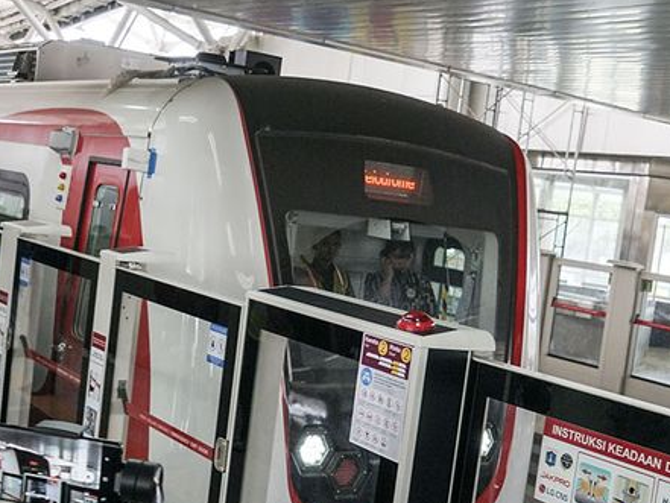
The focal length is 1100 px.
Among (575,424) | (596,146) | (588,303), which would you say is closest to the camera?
(575,424)

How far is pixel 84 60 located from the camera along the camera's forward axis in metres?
8.24

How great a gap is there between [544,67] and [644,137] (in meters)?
9.56

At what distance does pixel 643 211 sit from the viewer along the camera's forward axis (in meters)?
21.1

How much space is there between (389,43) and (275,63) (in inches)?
218

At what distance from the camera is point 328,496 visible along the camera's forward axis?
4.40 m

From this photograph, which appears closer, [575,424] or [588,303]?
[575,424]

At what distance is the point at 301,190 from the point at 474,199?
1.10 m

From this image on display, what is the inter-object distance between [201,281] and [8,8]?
34.2 metres

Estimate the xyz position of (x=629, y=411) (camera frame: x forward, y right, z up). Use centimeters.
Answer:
(270, 73, -39)

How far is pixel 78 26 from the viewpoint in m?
33.9

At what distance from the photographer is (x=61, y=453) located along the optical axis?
2.02 m

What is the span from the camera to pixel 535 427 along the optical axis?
3.10 m

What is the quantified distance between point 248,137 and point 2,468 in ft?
10.7

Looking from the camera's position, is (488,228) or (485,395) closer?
(485,395)

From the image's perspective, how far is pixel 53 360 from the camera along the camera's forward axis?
6.17 meters

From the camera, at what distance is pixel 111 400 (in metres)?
4.81

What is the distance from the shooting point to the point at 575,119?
70.1 ft

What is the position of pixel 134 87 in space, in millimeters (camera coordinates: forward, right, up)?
(6218, -1117, 913)

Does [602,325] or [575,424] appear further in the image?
[602,325]

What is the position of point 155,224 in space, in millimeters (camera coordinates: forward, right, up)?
(5541, -895, 135)

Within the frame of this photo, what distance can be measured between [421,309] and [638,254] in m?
16.8

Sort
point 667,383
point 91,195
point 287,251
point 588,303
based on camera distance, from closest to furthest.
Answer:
point 287,251, point 91,195, point 667,383, point 588,303
